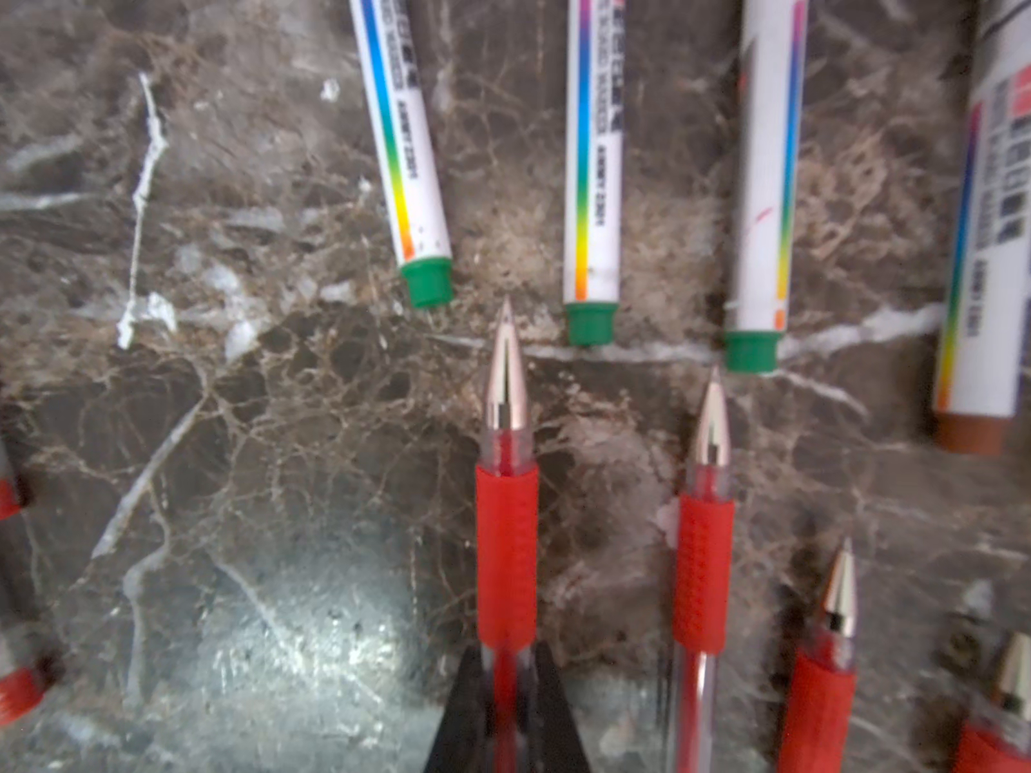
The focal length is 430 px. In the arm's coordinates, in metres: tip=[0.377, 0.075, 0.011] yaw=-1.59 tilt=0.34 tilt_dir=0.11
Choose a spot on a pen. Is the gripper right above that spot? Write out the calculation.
Pen: at (705, 529)
Spot straight below the gripper: (496, 634)
Offset right in the picture ≈ 0.042 m
Offset up in the picture ≈ 0.025 m
Picture right, in the arm's axes = (cos(yaw), sin(yaw)) = (cos(-1.59), sin(-1.59)) = (-0.019, -1.000)
Picture up, in the arm's axes = (-sin(yaw), cos(yaw)) = (1.000, -0.019)
Move = offset right × picture right + offset up × picture up = 0.042 × (-0.019, -1.000) + 0.025 × (1.000, -0.019) = (0.024, -0.042) m
Goal = tip + move = (0.377, 0.075) + (0.024, -0.042) = (0.401, 0.033) m
Distance to move = √(0.024² + (-0.042)²) = 0.048 m
Lined up (within 0.02 m)? 0.048 ≥ 0.02, so no
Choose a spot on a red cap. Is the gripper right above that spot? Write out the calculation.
Red cap: at (13, 696)
Spot straight below the gripper: (496, 634)
Offset right in the picture ≈ -0.110 m
Offset up in the picture ≈ -0.016 m
Picture right, in the arm's axes = (cos(yaw), sin(yaw)) = (cos(-1.59), sin(-1.59)) = (-0.019, -1.000)
Picture up, in the arm's axes = (-sin(yaw), cos(yaw)) = (1.000, -0.019)
Move = offset right × picture right + offset up × picture up = -0.110 × (-0.019, -1.000) + (-0.016) × (1.000, -0.019) = (-0.014, 0.110) m
Goal = tip + move = (0.377, 0.075) + (-0.014, 0.110) = (0.363, 0.185) m
Distance to move = √((-0.014)² + 0.110²) = 0.111 m
Lined up (within 0.02 m)? 0.111 ≥ 0.02, so no
